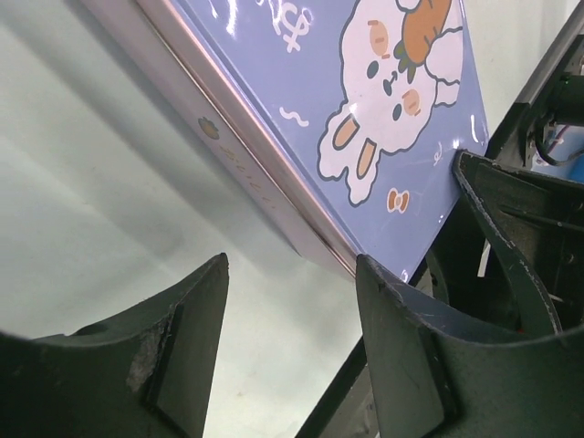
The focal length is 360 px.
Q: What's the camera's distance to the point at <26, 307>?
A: 0.122m
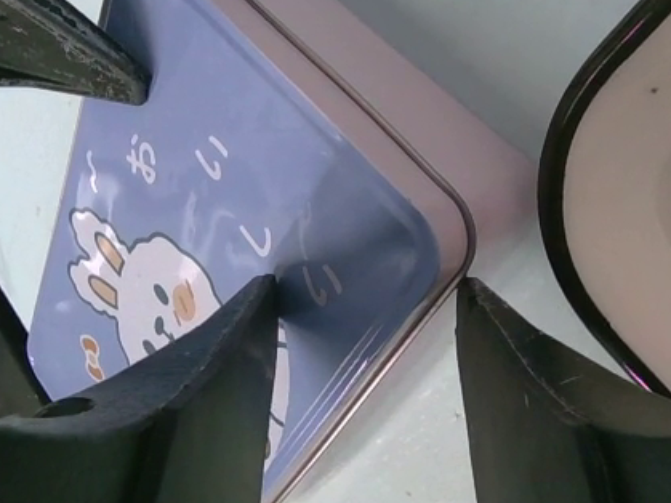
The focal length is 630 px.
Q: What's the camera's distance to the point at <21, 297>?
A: 0.397m
